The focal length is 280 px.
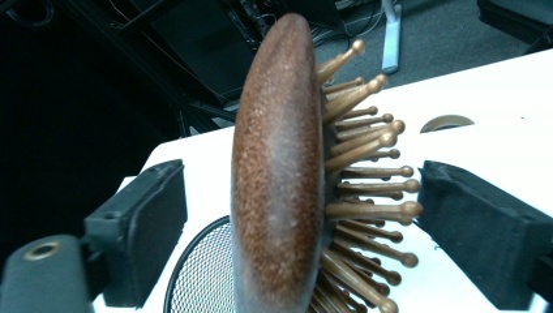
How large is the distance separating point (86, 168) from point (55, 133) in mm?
178

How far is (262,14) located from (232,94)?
0.512 m

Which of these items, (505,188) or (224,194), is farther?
(224,194)

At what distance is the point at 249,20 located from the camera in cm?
165.0

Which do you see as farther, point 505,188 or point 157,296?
point 157,296

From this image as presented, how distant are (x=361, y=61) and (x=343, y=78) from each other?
125 mm

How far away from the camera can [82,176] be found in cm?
116.2

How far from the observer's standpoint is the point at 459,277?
0.187m

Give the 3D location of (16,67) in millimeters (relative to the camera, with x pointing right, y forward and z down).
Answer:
(-918, 997, -314)

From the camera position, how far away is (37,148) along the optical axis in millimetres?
1031

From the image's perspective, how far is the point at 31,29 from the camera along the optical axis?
1049 mm

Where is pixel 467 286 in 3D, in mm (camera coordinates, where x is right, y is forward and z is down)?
(124, 182, 85)

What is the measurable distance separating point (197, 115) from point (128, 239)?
1555 mm

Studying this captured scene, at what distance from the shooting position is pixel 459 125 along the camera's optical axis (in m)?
0.273

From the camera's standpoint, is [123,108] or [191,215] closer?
[191,215]

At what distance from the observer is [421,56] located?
48.12 inches

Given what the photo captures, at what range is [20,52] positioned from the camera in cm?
101.1
